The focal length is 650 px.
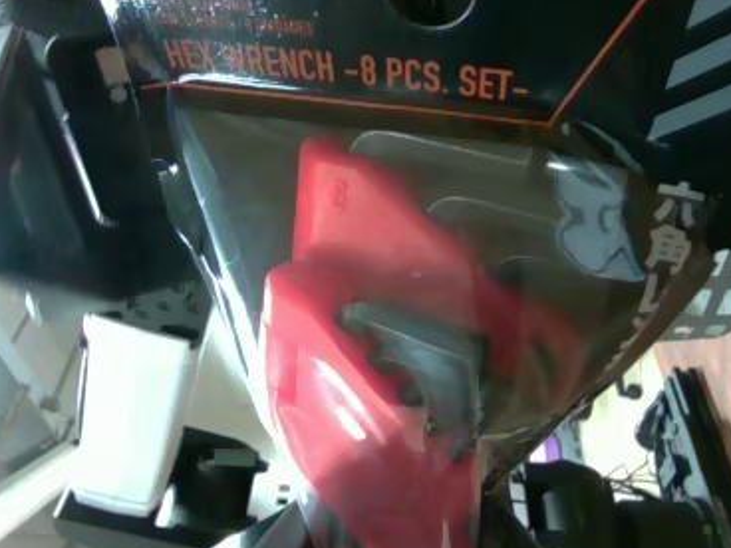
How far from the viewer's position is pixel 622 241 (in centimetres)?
7.8

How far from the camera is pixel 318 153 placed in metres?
0.082

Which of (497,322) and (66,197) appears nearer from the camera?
(497,322)

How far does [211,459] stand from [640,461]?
42.3 centimetres

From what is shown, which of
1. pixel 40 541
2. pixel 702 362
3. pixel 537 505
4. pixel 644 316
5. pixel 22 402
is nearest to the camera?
pixel 644 316

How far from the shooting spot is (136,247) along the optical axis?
7.01 inches

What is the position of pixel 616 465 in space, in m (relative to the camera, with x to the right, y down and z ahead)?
(0.279, 0.212, 0.694)

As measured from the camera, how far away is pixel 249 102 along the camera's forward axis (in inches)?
3.12

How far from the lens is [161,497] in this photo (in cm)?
40.2

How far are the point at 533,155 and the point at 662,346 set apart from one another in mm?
616

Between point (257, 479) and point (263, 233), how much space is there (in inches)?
16.08

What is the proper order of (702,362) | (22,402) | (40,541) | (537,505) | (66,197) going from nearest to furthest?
(66,197), (537,505), (702,362), (22,402), (40,541)

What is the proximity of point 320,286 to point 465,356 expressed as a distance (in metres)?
0.021

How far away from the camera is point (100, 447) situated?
36.6 cm

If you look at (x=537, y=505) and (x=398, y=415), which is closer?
(x=398, y=415)

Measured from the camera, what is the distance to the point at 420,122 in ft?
0.250

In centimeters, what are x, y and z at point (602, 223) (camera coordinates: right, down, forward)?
(2.9, -0.6, 7.8)

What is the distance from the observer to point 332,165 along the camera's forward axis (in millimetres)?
82

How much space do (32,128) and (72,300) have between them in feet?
0.135

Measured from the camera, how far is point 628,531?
45.2 centimetres

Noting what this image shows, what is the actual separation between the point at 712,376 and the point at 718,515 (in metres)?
0.118

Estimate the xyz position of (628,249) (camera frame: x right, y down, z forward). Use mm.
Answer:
(33, -3, 78)

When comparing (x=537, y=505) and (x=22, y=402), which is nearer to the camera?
(x=537, y=505)
